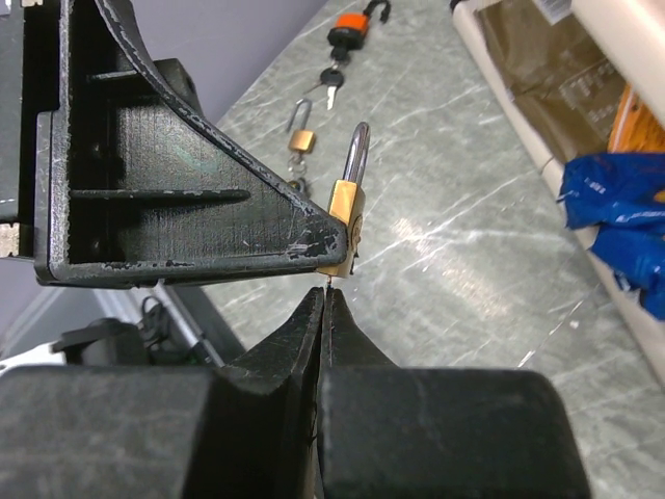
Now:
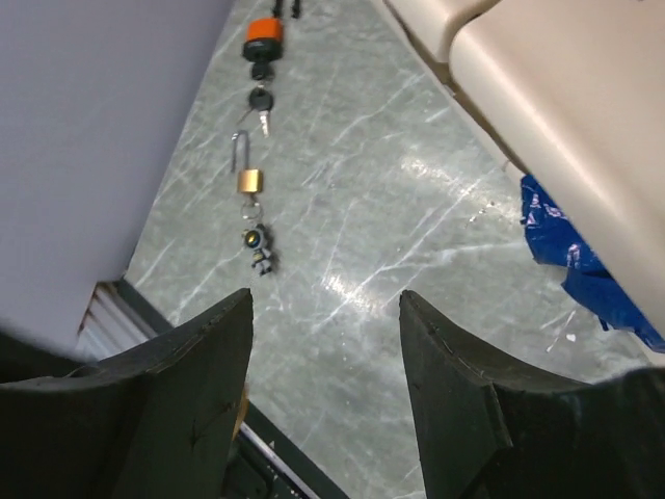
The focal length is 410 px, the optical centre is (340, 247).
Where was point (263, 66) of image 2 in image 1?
[343, 50]
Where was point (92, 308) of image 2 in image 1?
hidden
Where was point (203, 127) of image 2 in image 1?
[269, 90]
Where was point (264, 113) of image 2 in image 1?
[333, 89]
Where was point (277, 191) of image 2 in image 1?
[326, 155]
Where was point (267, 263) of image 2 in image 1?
hidden
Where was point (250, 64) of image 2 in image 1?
[330, 49]
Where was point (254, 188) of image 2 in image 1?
[305, 147]
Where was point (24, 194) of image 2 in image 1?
hidden
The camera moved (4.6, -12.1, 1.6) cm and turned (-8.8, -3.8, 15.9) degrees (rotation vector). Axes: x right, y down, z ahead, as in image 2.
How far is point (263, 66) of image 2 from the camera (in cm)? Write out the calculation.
Same point in image 1: (343, 50)
Lens distortion: small
Corrected for the turn = (343, 50) rotated by (8.8, 3.8, -15.9) degrees = (303, -29)
Disparity in y = -29 - 66 = -95 px
Pixels from centre = -29 - 247 = -276 px
Depth = (focal length × move down - pixels from centre × move ahead) / disparity = (410 × (-12.1) - (-276) × 1.6) / (-95) = (-4961 - (-441.6)) / (-95) = -4519.4 / (-95) = 47.6 cm
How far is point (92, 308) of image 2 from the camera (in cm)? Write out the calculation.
Same point in image 1: hidden, so can't triangulate
Depth by eye ≈ 62.4 cm
